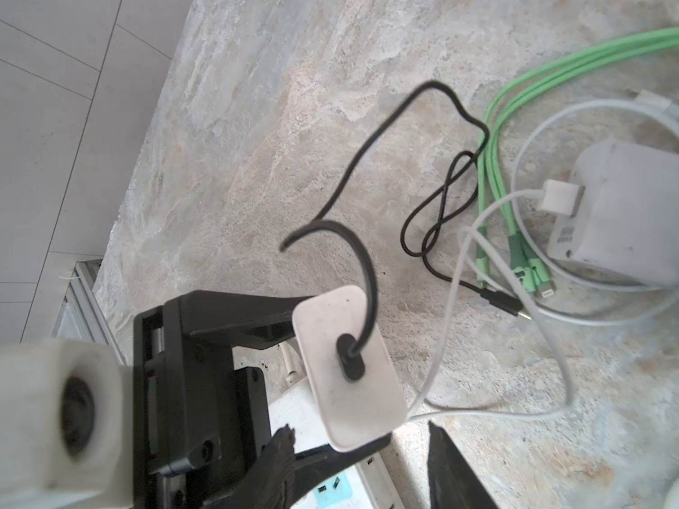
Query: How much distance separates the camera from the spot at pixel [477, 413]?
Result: Approximately 178 mm.
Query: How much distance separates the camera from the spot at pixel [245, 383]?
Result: Approximately 170 mm.
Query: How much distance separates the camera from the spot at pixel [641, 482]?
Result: Approximately 134 mm.
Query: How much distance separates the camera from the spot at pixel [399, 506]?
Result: Approximately 192 mm.
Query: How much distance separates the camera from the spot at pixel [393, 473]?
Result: Approximately 206 mm.
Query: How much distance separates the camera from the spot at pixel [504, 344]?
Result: Approximately 175 mm.
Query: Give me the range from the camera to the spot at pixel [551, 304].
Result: The depth is 163 mm.
